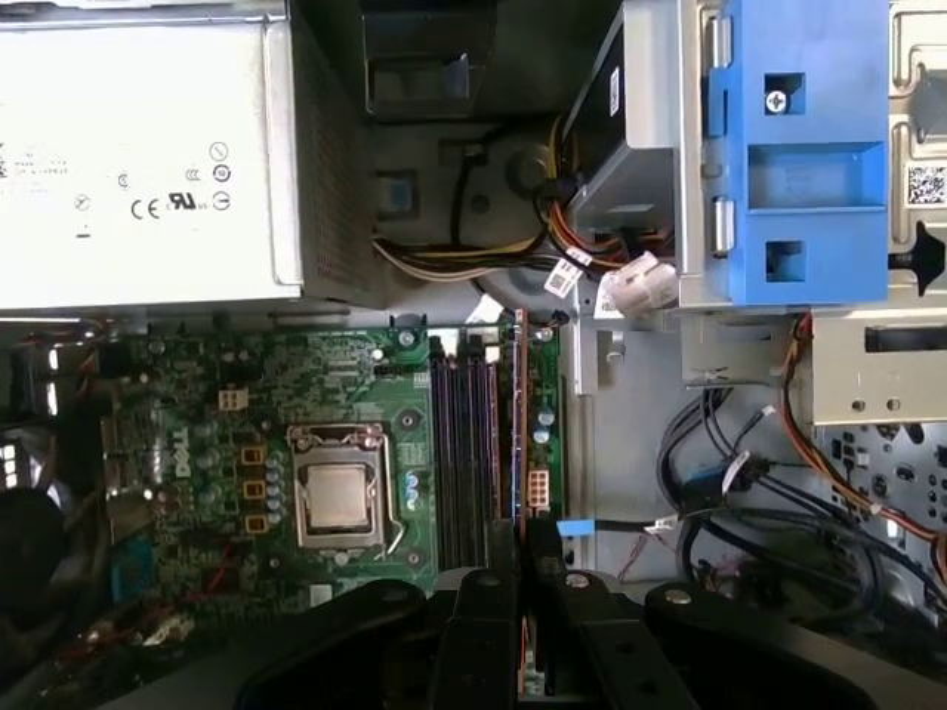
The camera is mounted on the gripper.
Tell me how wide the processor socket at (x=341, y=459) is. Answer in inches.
Maybe 2.0 in.
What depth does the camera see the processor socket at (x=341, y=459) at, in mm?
Close to 306 mm.
